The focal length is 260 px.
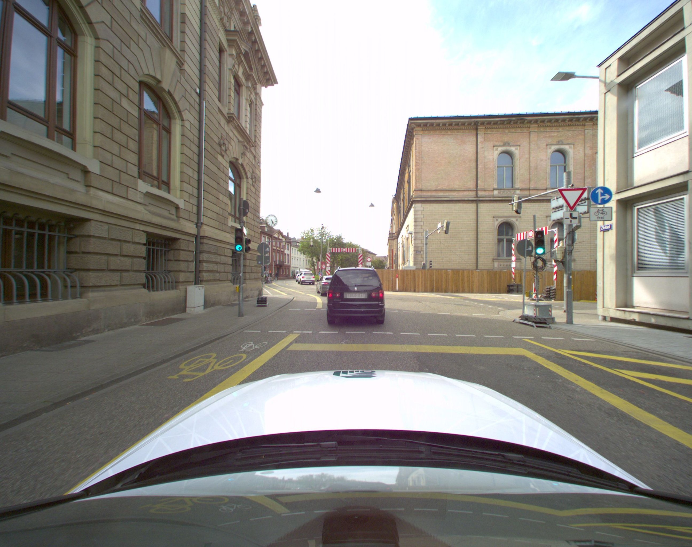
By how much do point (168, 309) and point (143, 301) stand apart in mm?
1125

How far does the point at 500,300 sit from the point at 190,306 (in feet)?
56.5

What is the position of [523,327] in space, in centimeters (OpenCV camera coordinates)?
(510, 162, 764)

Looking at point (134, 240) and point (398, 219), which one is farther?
point (398, 219)

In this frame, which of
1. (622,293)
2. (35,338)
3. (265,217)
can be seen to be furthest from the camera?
(265,217)

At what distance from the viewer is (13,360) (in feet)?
14.1

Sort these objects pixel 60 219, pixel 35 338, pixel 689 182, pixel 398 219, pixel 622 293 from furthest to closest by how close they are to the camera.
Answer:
pixel 398 219, pixel 622 293, pixel 689 182, pixel 60 219, pixel 35 338

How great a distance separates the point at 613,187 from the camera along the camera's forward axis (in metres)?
8.30

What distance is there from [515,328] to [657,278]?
14.4 ft

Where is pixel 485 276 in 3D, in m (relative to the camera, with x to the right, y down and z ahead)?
(11.77, 0.34, 22.59)

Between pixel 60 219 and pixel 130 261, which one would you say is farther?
pixel 130 261

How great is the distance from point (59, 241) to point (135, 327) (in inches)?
102

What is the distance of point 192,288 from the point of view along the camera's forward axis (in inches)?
376

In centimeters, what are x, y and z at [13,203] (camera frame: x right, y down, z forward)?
(-604, -121, 464)

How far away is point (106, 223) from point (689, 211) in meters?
14.7

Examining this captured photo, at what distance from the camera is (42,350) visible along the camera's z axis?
4840mm

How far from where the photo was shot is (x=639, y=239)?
26.3ft

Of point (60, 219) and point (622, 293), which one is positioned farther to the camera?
point (622, 293)

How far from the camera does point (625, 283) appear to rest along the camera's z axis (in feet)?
27.4

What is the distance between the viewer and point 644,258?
25.9 ft

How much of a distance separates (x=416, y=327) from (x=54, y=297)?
27.4 feet

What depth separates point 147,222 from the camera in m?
7.73

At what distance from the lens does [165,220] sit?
331 inches
